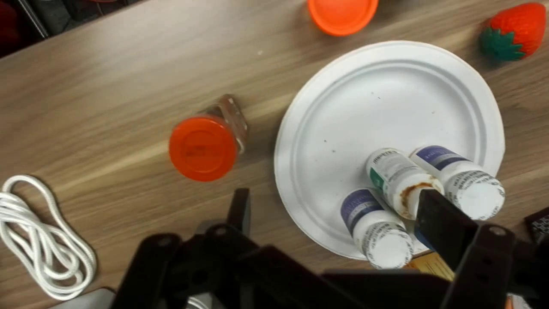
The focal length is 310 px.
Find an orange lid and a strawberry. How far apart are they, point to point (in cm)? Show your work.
Orange lid: at (203, 145), depth ≈ 20.2 cm
Strawberry: at (511, 37), depth ≈ 25.4 cm
Offset in the image plane ≈ 25.3 cm
Depth offset = 25.4 - 20.2 = 5.2 cm
Straight-line distance = sqrt(offset in the image plane^2 + depth offset^2) = sqrt(25.3^2 + 5.2^2) = 25.8 cm
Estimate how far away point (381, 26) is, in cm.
28.5
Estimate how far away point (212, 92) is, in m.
0.298
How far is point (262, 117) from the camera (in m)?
0.306
